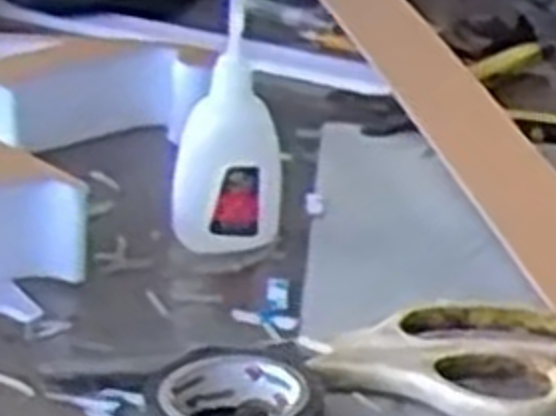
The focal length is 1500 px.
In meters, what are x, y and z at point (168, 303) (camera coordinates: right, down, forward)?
(-0.042, 0.037, 0.572)

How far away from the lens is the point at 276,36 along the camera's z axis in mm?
848

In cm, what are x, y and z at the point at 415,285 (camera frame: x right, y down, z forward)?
(5.5, 3.1, 59.6)

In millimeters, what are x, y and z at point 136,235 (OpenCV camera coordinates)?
(-59, 12, 620)

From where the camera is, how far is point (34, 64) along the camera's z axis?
687 millimetres

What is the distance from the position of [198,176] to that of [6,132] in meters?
0.122

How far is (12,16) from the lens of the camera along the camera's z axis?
0.844 meters

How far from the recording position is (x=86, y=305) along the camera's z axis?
0.562 metres

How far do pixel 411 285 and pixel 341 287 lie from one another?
0.092 feet

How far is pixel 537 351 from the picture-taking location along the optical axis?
523mm

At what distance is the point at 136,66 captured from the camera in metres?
0.694

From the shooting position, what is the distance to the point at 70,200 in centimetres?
55.3

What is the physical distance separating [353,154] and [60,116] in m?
0.138

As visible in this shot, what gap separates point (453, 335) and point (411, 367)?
0.028 meters

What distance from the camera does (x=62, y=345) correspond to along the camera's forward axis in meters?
0.531

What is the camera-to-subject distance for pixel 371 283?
59.6cm
